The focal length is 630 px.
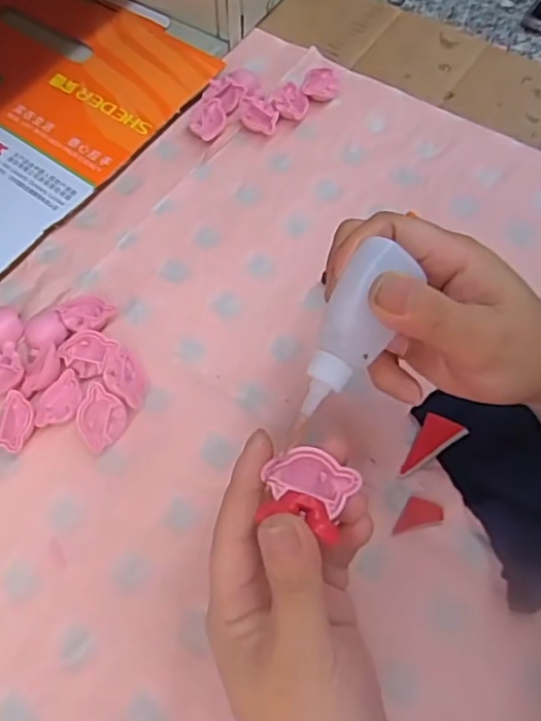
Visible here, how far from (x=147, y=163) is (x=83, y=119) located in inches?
2.59

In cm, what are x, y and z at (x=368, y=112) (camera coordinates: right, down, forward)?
(7.5, -19.5, 48.0)

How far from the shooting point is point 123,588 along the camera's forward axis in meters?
0.329

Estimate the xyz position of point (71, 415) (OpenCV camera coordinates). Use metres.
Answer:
(-0.115, 0.030, 0.355)

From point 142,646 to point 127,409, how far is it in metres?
0.120

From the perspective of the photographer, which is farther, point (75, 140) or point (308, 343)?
point (75, 140)

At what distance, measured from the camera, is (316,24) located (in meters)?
0.517

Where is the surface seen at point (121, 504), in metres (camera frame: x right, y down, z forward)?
(-0.084, 0.077, 0.349)

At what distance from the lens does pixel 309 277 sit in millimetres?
419

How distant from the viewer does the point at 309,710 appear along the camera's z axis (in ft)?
0.781

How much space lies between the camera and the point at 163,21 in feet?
1.652

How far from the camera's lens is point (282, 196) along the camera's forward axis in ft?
1.453

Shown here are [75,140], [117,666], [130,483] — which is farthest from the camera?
[75,140]

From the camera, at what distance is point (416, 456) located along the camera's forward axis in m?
0.367

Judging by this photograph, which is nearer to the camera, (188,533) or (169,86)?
(188,533)

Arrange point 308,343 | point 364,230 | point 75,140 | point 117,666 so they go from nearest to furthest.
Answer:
point 364,230 < point 117,666 < point 308,343 < point 75,140

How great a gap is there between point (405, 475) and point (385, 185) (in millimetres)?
210

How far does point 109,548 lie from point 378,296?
0.665 feet

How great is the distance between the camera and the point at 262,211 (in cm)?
43.7

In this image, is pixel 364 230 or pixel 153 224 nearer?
pixel 364 230

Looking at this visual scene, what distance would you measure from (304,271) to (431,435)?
13.2 centimetres

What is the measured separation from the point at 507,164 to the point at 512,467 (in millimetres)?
225

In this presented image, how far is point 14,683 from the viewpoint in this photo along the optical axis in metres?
0.314
